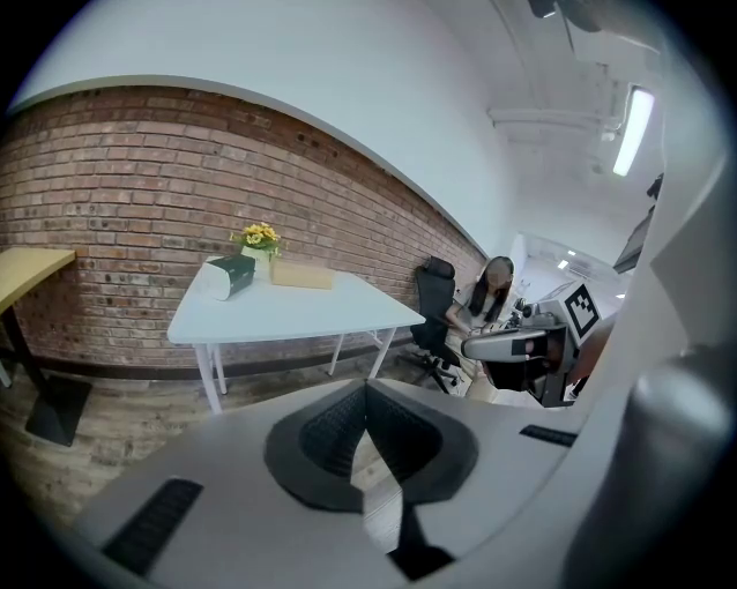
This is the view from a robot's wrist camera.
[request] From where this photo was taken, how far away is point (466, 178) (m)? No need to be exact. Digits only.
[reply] 1.27
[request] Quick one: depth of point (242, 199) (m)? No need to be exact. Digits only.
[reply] 0.60
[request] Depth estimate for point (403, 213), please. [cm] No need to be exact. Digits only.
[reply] 120
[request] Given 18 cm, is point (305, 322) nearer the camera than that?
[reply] No.
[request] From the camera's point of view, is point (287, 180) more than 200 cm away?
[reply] No.
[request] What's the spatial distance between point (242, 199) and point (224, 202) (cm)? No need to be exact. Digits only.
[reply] 8
